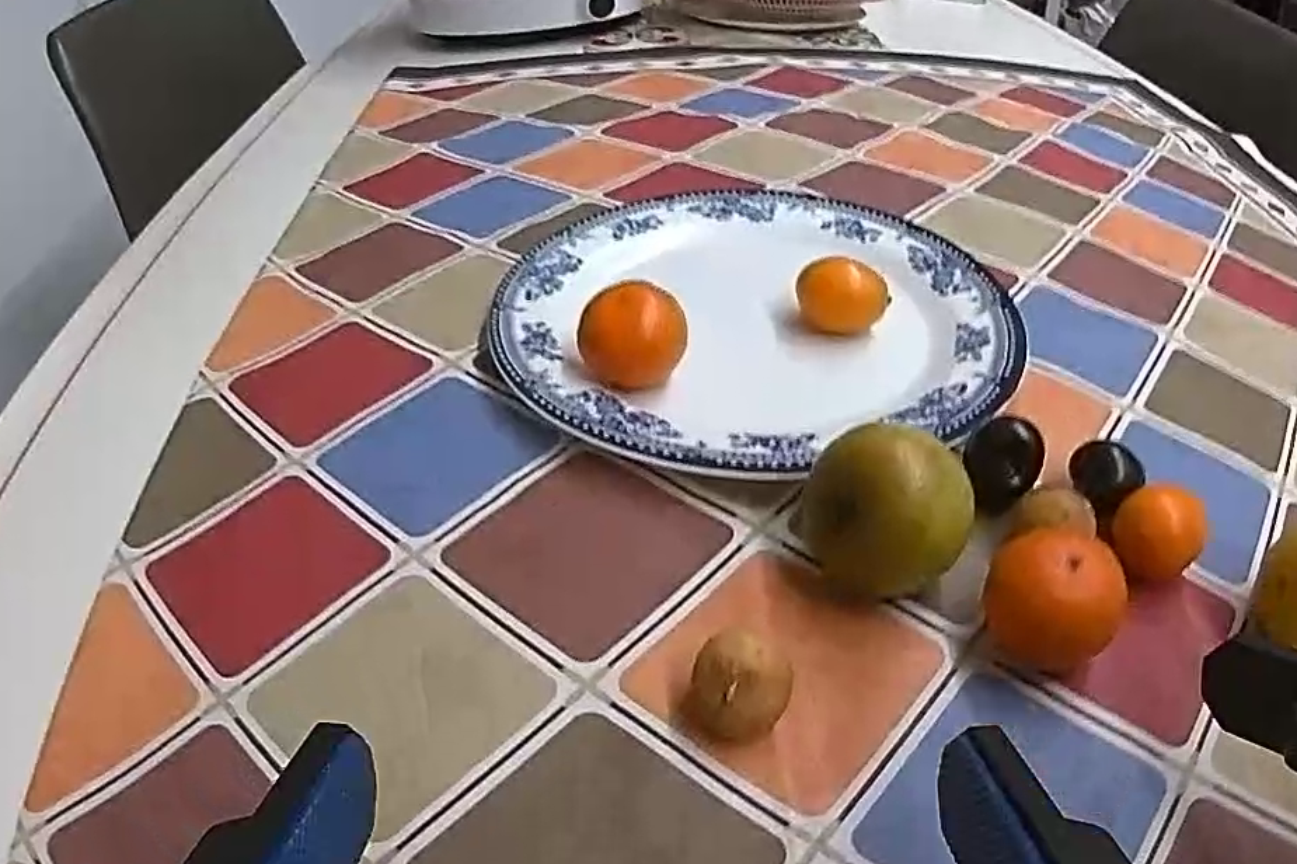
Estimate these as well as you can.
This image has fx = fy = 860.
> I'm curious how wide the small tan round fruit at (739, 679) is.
about 2.5 centimetres
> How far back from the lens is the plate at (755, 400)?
about 31.1 centimetres
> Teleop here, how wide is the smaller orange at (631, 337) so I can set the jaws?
about 4.0 centimetres
